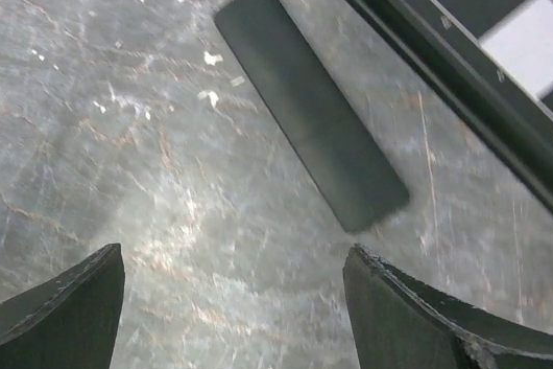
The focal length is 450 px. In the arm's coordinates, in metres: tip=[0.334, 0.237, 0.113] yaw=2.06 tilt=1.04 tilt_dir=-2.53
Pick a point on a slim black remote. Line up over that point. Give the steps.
Slim black remote: at (310, 106)
Going straight down, the gripper lands at: (274, 257)
Offset right in the image ≈ 0.023 m
Offset up in the image ≈ 0.081 m
Image right, in the arm's axes = (cos(yaw), sin(yaw)) = (cos(2.06), sin(2.06)) = (-0.470, 0.883)
Image up, in the arm's axes = (-sin(yaw), cos(yaw)) = (-0.883, -0.470)
Move = offset right × image right + offset up × image up = 0.023 × (-0.470, 0.883) + 0.081 × (-0.883, -0.470) = (-0.082, -0.018) m
Goal = tip + move = (0.334, 0.237) + (-0.082, -0.018) = (0.252, 0.219) m
Distance to move = √((-0.082)² + (-0.018)²) = 0.084 m
Lined up to begin with (within 0.02 m)? 0.084 ≥ 0.02, so no
